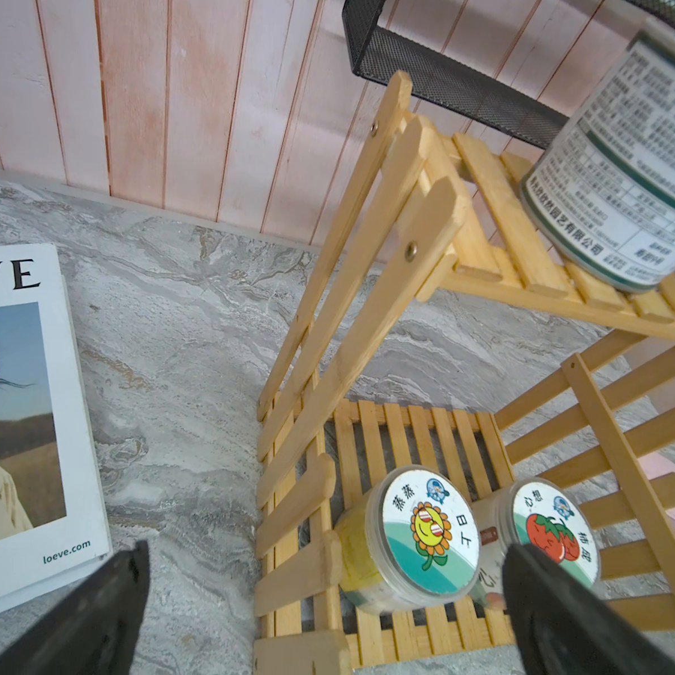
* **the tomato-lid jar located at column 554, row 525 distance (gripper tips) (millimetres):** 271
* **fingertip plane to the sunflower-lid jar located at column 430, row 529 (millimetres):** 113
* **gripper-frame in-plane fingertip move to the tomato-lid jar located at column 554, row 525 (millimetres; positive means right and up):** [174, -157]
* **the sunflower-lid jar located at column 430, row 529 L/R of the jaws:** right
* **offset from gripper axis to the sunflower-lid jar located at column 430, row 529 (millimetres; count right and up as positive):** [70, -131]
